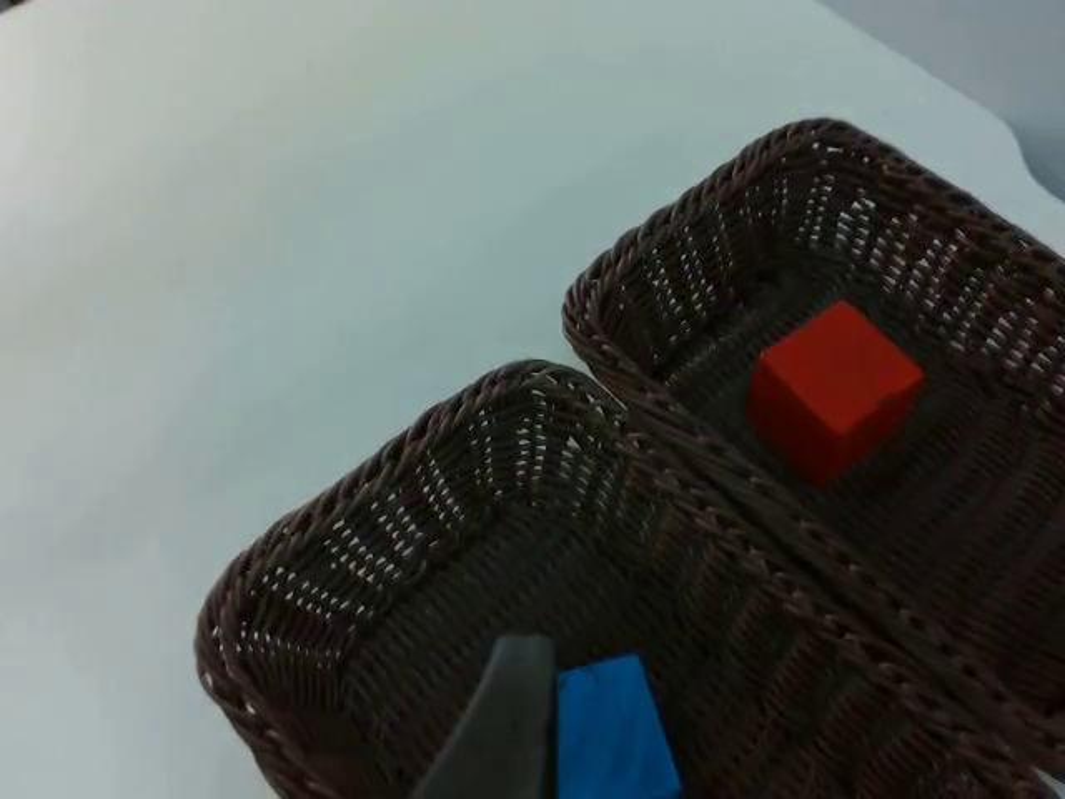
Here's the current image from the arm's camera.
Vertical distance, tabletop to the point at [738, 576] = 5.1 cm.
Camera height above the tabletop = 42.4 cm.
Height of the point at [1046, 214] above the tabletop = 0.0 cm.
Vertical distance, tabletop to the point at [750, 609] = 4.4 cm.
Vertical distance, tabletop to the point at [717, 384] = 1.7 cm.
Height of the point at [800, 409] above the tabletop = 6.3 cm.
